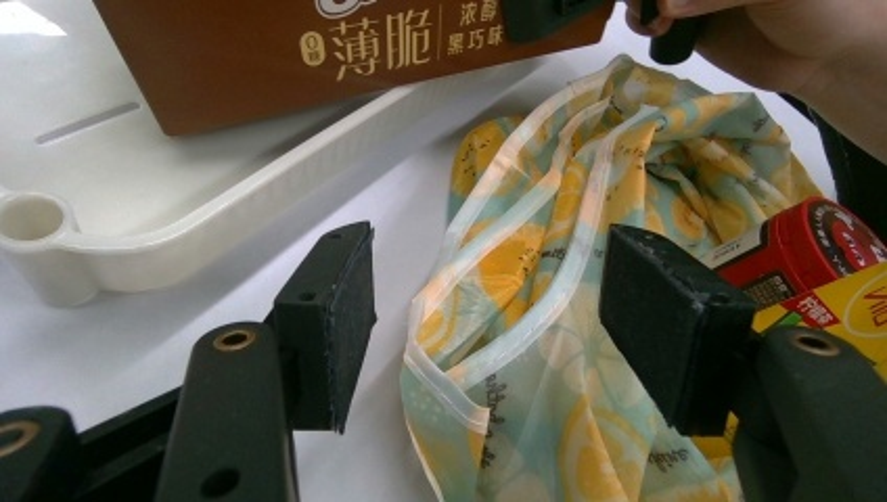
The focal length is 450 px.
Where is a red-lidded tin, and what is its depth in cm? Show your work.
Location: (810, 245)
Endpoints: (779, 215), (808, 289)
Span in pixels = sqrt((808 - 779)**2 + (289 - 215)**2) = 79 px
Physical span ~ 3.6 cm
Depth = focal length * physical span / span in pixels = 450 * 3.6 / 79 = 20.5 cm
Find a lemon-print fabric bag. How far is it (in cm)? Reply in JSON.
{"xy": [509, 298], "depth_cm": 14.2}
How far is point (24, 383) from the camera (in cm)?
12.1
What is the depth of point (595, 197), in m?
0.155
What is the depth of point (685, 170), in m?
0.298
